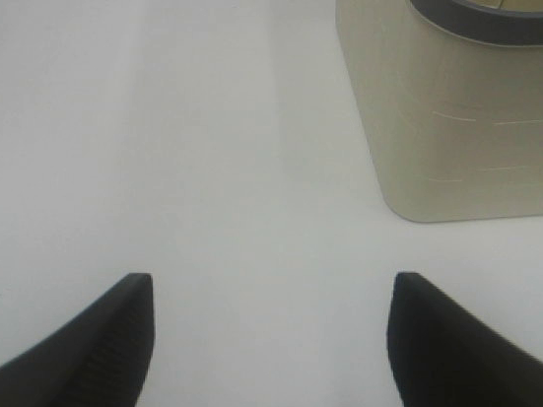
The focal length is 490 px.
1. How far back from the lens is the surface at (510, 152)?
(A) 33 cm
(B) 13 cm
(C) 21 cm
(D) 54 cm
(A) 33 cm
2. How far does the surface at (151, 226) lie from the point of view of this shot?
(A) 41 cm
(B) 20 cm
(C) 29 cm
(A) 41 cm
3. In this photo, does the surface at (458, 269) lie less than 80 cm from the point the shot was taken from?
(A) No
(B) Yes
(B) Yes
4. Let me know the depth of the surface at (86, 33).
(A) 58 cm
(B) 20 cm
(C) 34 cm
(A) 58 cm
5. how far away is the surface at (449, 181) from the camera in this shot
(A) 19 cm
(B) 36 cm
(B) 36 cm
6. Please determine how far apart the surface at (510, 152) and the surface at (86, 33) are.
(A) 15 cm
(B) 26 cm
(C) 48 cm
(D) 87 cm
(C) 48 cm
